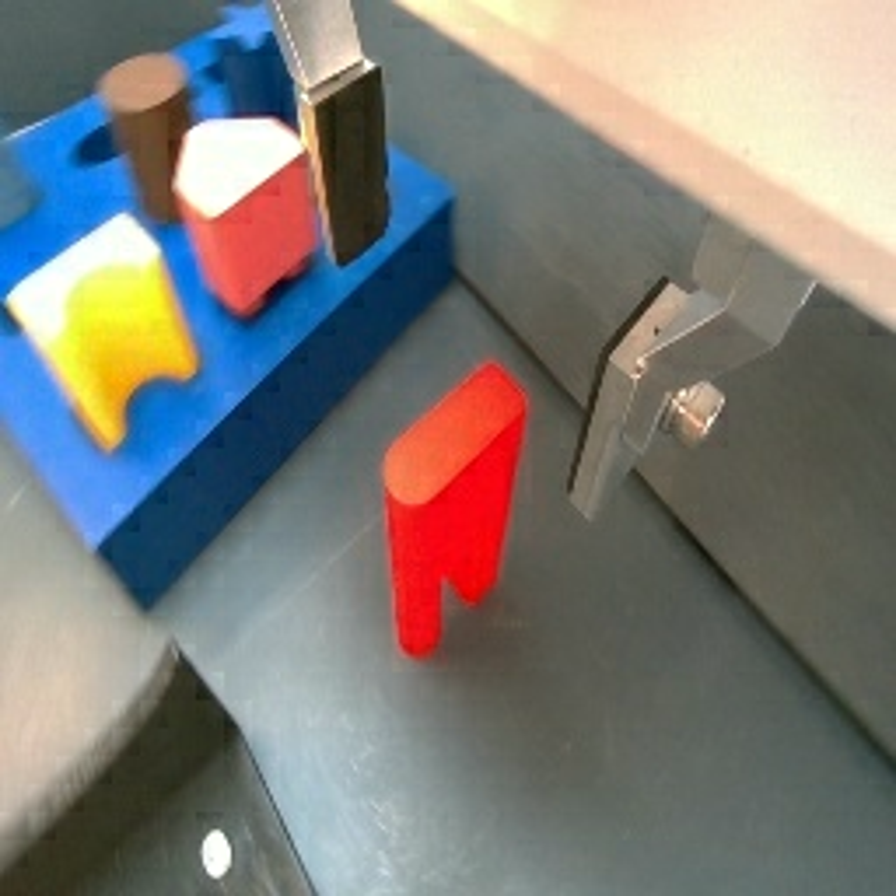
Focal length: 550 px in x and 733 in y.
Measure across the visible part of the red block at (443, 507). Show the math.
Real span ≈ 10.4 cm
Edges: (417, 656), (466, 380)
Apparent span = √((466 − 417)² + (656 − 380)²) = 280 px
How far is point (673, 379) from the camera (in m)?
0.10
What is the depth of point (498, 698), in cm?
23.9
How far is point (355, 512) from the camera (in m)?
0.28
